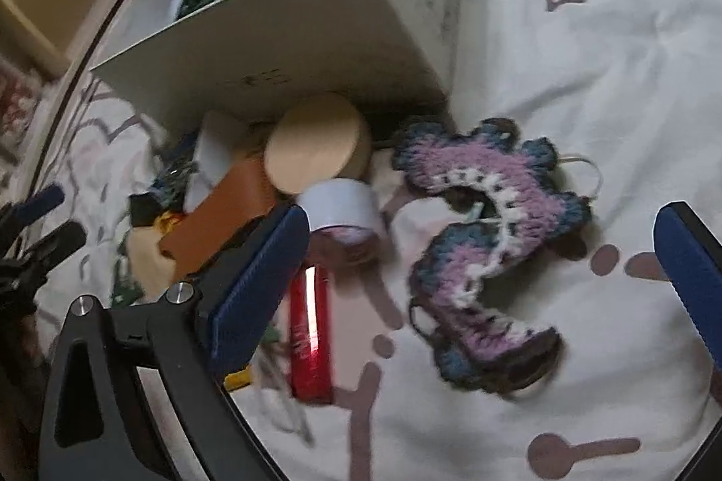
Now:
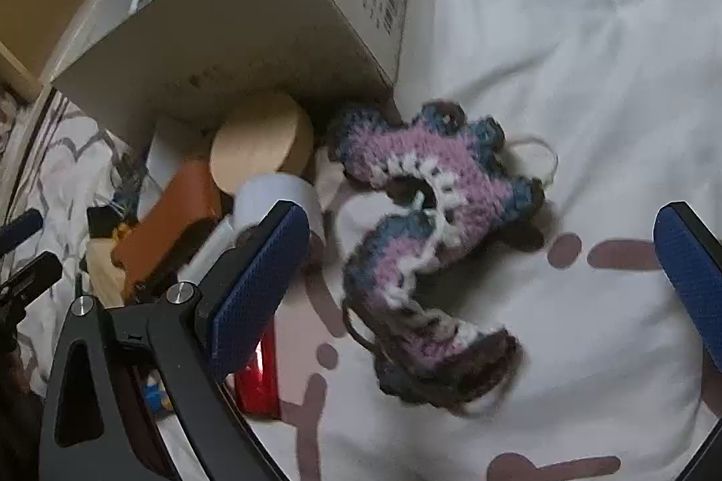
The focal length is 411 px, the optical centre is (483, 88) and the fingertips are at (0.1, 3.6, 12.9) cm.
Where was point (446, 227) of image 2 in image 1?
[510, 239]
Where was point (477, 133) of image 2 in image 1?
[534, 153]
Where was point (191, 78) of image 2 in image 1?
[246, 78]
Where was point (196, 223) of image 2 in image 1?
[251, 221]
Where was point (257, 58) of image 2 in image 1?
[316, 63]
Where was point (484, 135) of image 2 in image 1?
[540, 155]
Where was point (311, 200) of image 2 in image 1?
[370, 201]
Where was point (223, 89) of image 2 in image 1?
[278, 89]
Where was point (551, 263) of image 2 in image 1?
[592, 270]
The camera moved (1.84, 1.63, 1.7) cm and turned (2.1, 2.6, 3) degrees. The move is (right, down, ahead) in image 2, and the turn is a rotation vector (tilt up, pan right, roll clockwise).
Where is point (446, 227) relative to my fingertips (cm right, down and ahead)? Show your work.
Match in image 1: (510, 239)
Lens distortion: small
Corrected for the turn = (510, 239) rotated by (-2.1, -2.6, -3) degrees = (500, 255)
Shift in x = 500 - 446 = 54 px
Pixels from centre = 500 - 483 = 17 px
Depth = (focal length * move right - pixels from centre * move ahead) / shift = (411 * 1.84 - 17 * 1.7) / 54 = (756.24 - 28.9) / 54 = 727.34 / 54 = 13.5 cm
Right of the camera: about -1.3 cm
Down from the camera: about 4.8 cm
From the fingertips = (right, down, depth) - fingertips = (-1.3, 4.8, 13.5) - (0.1, 3.6, 12.9) = (-1.4, 1.2, 0.6) cm
Between the fingers? maybe
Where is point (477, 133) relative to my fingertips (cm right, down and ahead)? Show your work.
Match in image 1: (534, 153)
Lens distortion: small
Corrected for the turn = (534, 153) rotated by (-2.1, -2.6, -3) degrees = (519, 166)
Shift in x = 519 - 477 = 42 px
Pixels from centre = 519 - 483 = 36 px
Depth = (focal length * move right - pixels from centre * move ahead) / shift = (411 * 1.84 - 36 * 1.7) / 42 = (756.24 - 61.2) / 42 = 695.04 / 42 = 16.5 cm
Right of the camera = (x - centre x) * depth / focal length = (477 - 483) * 16.5 / 411 = -0.2 cm
Down from the camera = (y - centre y) * depth / focal length = (133 - 88) * 16.5 / 411 = 1.8 cm
From the fingertips = (right, down, depth) - fingertips = (-0.2, 1.8, 16.5) - (0.1, 3.6, 12.9) = (-0.3, -1.8, 3.6) cm
Between the fingers? no
